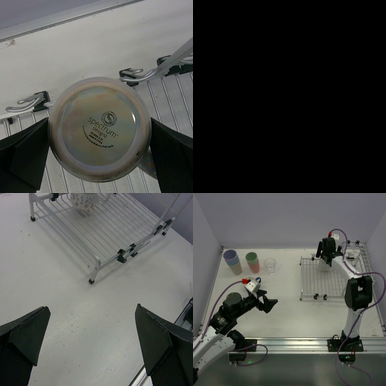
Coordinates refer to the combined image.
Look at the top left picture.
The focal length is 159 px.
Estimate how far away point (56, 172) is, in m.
0.281
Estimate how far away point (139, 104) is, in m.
0.126
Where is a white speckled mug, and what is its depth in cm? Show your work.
Position in the image: (100, 130)
Endpoints: (94, 77), (105, 181)
Apparent size = √((105 − 94)² + (181 − 77)²) = 105 px
Real size ≈ 8.2 cm
Distance = focal length × real size ÷ apparent size = 159 × 8.2 ÷ 105 = 12.4 cm
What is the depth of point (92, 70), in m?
0.300
